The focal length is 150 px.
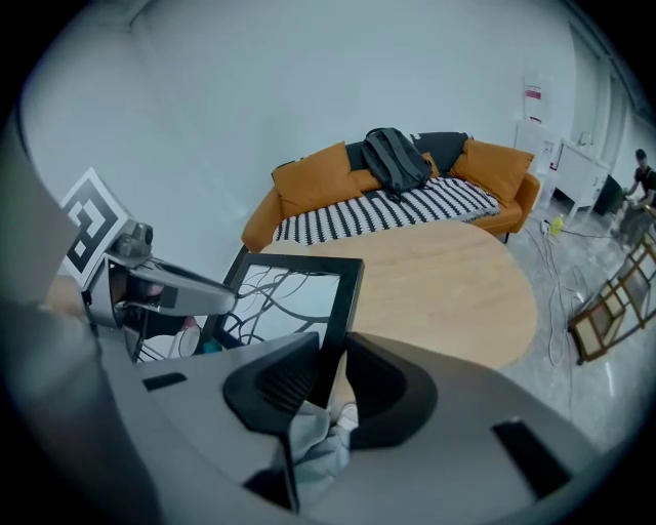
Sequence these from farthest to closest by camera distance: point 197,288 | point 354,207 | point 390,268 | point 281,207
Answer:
1. point 281,207
2. point 354,207
3. point 390,268
4. point 197,288

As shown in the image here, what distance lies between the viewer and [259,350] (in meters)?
0.075

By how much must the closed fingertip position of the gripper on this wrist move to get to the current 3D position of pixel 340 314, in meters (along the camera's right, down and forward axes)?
(0.015, -0.010, 0.010)

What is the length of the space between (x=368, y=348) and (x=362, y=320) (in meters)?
0.301

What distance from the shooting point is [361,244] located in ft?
1.740

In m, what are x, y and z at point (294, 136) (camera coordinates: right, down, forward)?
(-0.249, -0.844, 0.877)

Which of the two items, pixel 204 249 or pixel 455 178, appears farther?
pixel 204 249

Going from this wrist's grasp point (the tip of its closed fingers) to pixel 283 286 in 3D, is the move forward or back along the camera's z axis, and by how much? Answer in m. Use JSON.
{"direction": "forward", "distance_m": 0.035}

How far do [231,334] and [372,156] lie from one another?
105.8 cm

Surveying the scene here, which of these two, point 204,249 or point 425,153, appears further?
point 204,249

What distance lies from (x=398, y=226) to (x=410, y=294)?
0.393 meters

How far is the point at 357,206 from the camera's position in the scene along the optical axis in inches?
32.36

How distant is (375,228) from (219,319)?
0.667 m

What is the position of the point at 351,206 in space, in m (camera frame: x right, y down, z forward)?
(0.113, -0.302, 0.839)

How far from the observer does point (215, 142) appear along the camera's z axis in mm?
833

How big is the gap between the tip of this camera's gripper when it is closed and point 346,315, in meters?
0.023

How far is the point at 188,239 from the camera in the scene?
93.3cm

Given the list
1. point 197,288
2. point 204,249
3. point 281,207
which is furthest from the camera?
point 204,249

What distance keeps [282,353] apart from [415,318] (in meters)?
0.349

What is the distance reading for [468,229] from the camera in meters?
0.434

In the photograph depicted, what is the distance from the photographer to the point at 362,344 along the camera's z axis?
8.9 centimetres

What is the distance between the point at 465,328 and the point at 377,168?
89.5cm

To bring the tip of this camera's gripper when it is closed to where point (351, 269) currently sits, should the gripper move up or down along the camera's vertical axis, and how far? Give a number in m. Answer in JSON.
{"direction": "up", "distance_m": 0.045}

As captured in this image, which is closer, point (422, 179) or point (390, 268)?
point (390, 268)

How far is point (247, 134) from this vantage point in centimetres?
83.6

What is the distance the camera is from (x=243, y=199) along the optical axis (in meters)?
1.207

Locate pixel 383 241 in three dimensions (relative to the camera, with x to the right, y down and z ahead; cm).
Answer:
(18.2, -6.4, 51.1)
